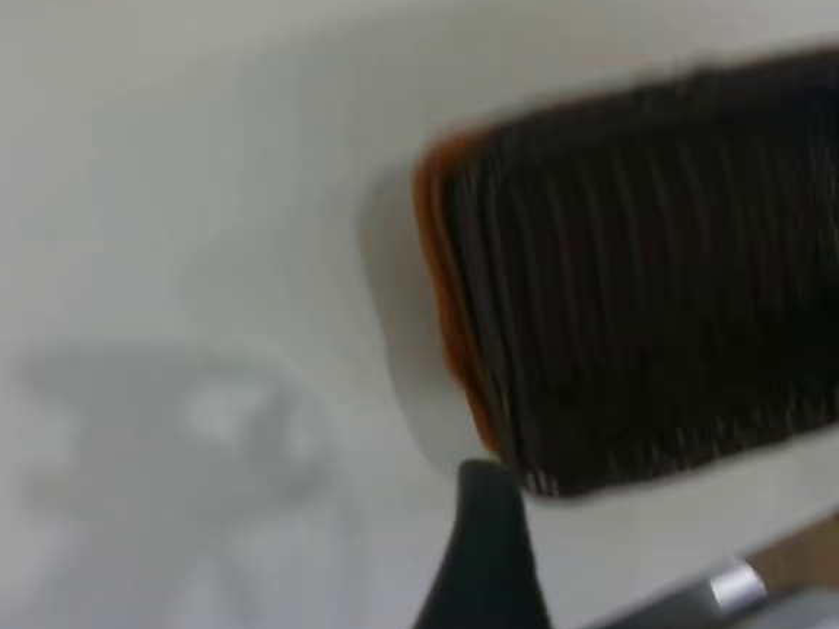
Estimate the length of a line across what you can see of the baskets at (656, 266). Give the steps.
Physical size ≈ 21.1 cm
Edges: (615, 90), (703, 465)
Size in the image = √((703 − 615)² + (465 − 90)²) = 385 px
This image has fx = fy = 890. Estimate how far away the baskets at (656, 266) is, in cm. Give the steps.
Depth = focal length × physical size ÷ size in the image = 890 × 21.1 ÷ 385 = 48.8 cm
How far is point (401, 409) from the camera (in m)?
0.56
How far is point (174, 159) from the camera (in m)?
0.55
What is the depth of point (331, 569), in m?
0.55
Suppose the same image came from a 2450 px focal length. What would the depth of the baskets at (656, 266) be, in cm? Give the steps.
Depth = focal length × physical size ÷ size in the image = 2450 × 21.1 ÷ 385 = 134.3 cm
